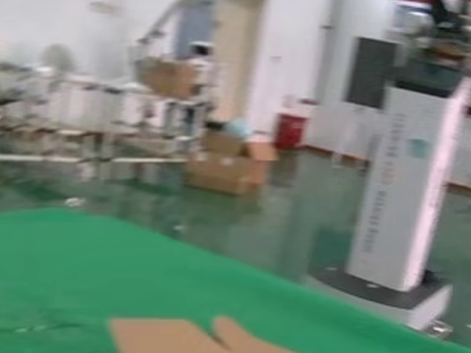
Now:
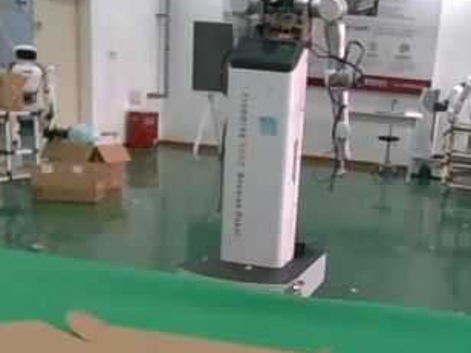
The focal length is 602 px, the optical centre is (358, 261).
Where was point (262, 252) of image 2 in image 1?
[389, 273]
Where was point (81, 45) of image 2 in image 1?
[250, 46]
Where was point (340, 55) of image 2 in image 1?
out of view
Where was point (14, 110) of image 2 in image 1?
[182, 99]
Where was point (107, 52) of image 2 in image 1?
[273, 56]
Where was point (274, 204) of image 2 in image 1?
[408, 227]
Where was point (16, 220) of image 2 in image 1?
[164, 200]
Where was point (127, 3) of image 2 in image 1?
[298, 13]
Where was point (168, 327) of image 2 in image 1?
[308, 351]
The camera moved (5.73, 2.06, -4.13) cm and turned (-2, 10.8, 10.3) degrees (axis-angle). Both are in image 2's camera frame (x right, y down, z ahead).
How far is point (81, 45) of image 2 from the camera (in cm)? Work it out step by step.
Same point in image 1: (250, 46)
Lens distortion: small
Corrected for the turn = (250, 46) rotated by (2, -10.8, -10.3) degrees = (83, 43)
Parallax in x = 83 − 81 = 2 px, too small to triangulate
Depth ≈ 623.8 cm
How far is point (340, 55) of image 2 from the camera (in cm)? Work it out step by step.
Same point in image 1: out of view, so can't triangulate
Depth ≈ 267.7 cm
